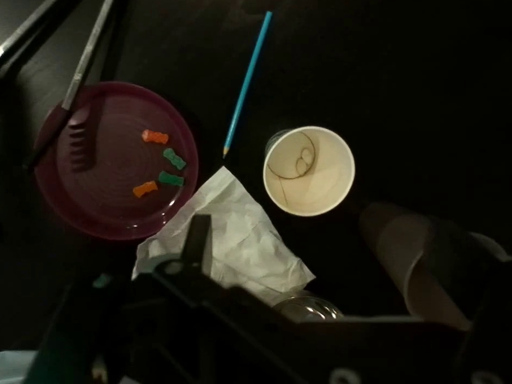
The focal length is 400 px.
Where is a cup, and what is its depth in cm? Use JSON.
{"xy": [310, 161], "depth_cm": 48.9}
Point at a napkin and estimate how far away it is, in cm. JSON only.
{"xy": [257, 264], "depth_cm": 50.9}
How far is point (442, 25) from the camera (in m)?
0.467
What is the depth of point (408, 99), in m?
0.485
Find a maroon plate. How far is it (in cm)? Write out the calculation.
Position in the image: (87, 192)
Edge pixels: (84, 232), (162, 98)
Size in pixels = √((162 - 84)² + (232 - 98)²) = 155 px
True size ≈ 18.6 cm
Distance from the camera = focal length × true size / size in pixels = 400 × 18.6 / 155 = 48.0 cm
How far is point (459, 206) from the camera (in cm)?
52.4
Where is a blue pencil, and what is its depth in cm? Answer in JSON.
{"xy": [269, 14], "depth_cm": 45.1}
